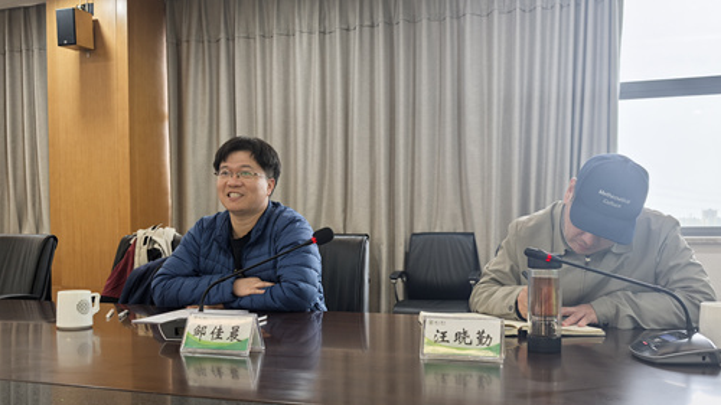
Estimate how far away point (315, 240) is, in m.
1.428
